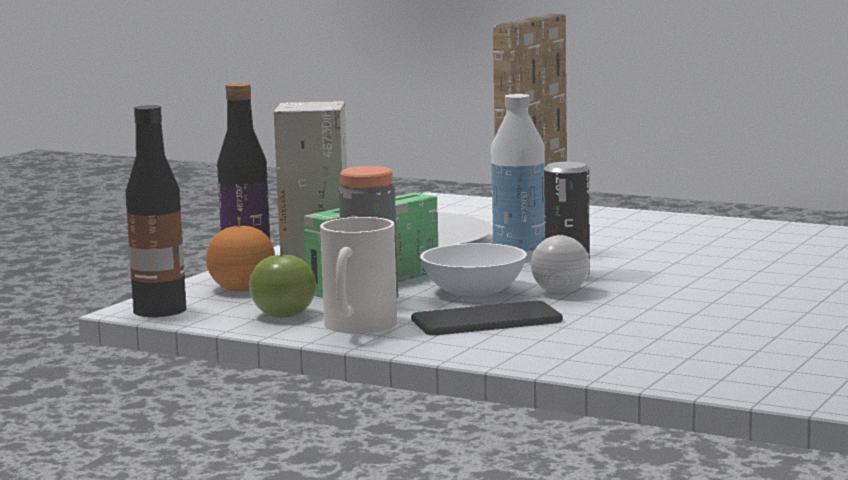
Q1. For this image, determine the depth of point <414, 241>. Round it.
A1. 2.1 m

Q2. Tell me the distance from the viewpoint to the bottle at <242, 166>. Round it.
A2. 2.1 m

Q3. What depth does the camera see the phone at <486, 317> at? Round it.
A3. 1.8 m

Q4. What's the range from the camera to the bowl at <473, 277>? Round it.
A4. 1.9 m

